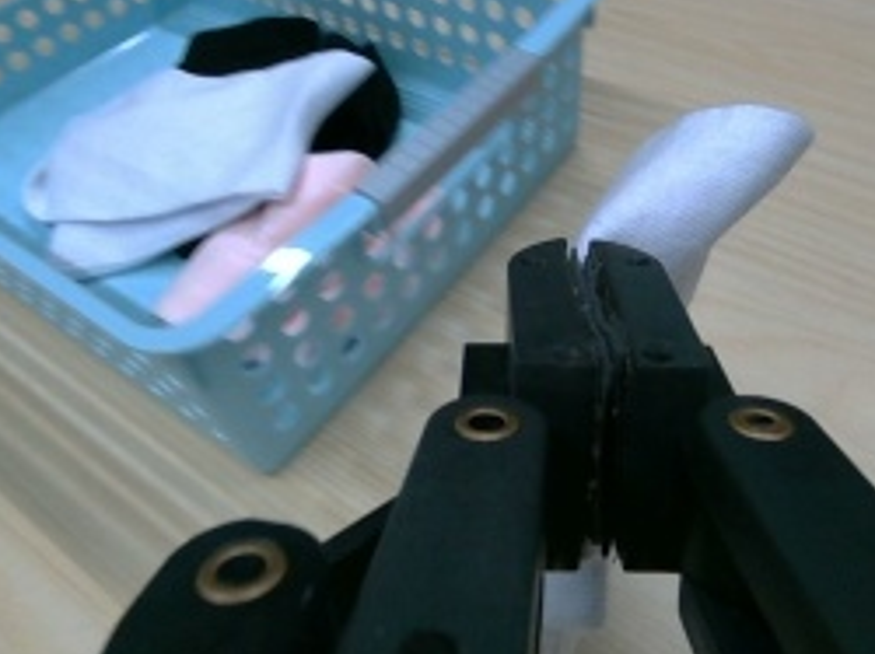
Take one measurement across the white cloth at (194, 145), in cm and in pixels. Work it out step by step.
Actual size ≈ 14.7 cm
Endpoints: (43, 219), (367, 62)
Size in the image = √((367 - 43)² + (219 - 62)²) = 360 px
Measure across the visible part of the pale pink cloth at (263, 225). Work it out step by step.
Actual size ≈ 9.4 cm
Endpoints: (158, 312), (356, 151)
Size in the image = √((356 - 158)² + (312 - 151)²) = 255 px
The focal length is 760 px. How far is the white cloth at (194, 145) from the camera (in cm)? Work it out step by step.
Distance from the camera = focal length × actual size / size in the image = 760 × 14.7 / 360 = 31.0 cm
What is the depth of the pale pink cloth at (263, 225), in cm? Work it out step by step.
Distance from the camera = focal length × actual size / size in the image = 760 × 9.4 / 255 = 28.0 cm
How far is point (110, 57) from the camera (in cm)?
41.4
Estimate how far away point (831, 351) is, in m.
0.256
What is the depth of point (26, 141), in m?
0.366
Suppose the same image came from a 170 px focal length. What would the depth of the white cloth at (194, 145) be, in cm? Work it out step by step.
Distance from the camera = focal length × actual size / size in the image = 170 × 14.7 / 360 = 6.9 cm
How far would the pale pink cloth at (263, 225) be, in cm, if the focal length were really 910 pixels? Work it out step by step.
Distance from the camera = focal length × actual size / size in the image = 910 × 9.4 / 255 = 33.5 cm
